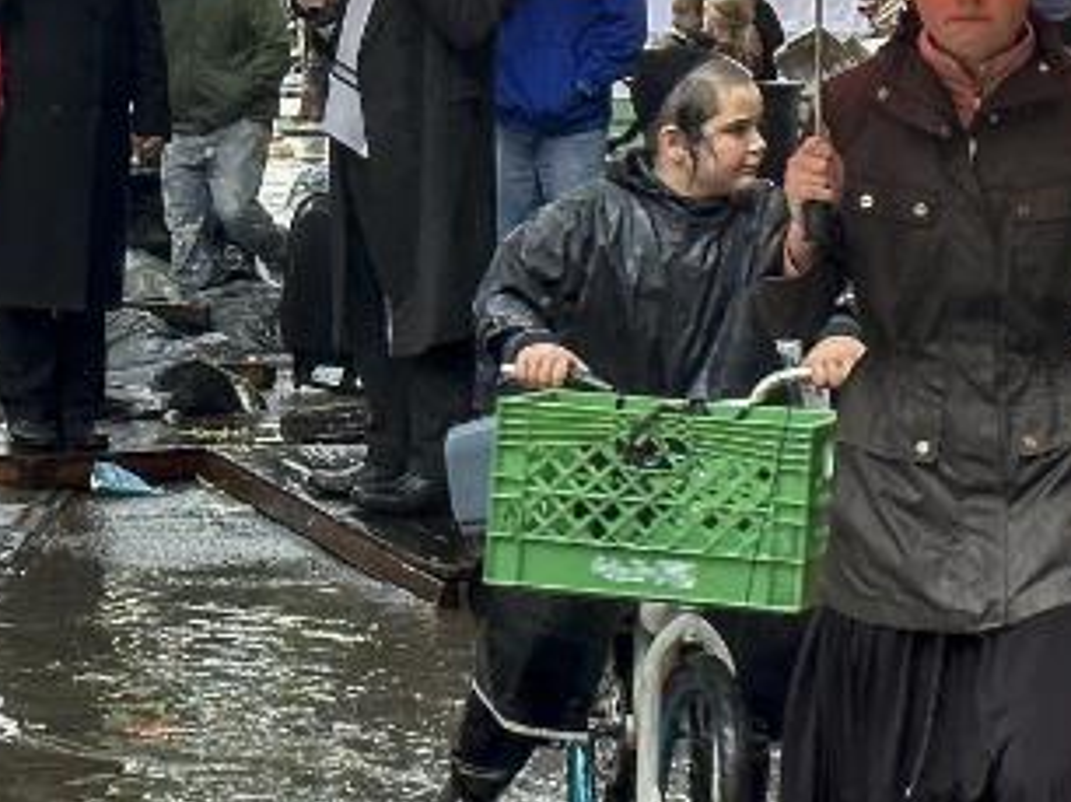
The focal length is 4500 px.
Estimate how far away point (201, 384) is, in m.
16.172
